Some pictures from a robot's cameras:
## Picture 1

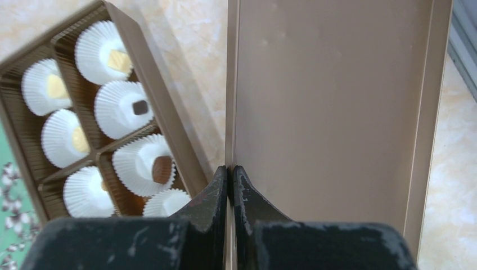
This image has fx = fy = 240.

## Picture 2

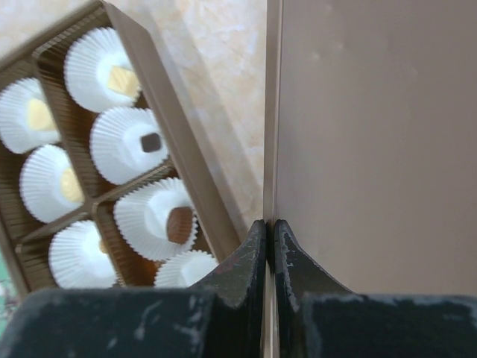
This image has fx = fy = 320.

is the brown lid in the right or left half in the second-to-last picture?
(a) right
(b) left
(b) left

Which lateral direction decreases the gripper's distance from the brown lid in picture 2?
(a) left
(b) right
(a) left

